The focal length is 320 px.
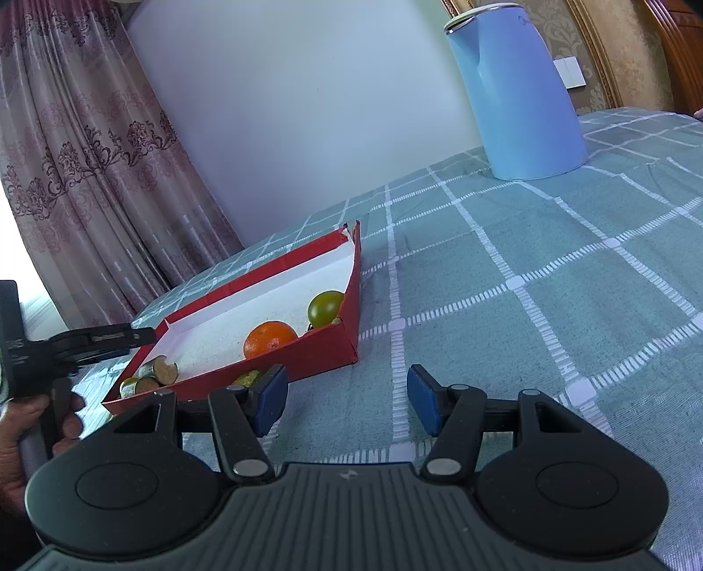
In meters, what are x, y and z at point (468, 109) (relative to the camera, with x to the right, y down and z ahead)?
(0.380, -0.577, 0.869)

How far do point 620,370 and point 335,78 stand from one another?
1.145 metres

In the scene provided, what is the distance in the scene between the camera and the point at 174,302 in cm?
63.1

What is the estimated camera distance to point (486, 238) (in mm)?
276

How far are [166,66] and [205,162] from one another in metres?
0.525

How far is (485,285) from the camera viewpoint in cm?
22.4

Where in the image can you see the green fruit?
[248,378]

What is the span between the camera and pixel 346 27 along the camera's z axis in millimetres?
821

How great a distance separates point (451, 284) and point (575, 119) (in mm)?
309

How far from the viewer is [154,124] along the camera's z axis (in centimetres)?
117.2

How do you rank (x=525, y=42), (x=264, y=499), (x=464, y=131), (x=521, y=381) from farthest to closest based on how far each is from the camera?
(x=464, y=131)
(x=525, y=42)
(x=521, y=381)
(x=264, y=499)

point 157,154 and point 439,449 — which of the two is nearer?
point 439,449

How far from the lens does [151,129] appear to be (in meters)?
1.152

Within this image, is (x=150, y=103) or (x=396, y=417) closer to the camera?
(x=396, y=417)

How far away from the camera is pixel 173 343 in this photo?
0.431 meters

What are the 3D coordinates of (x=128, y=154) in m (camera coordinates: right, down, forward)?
(-0.914, -0.579, 1.064)

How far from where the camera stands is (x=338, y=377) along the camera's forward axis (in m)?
0.216

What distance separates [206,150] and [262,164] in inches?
11.90
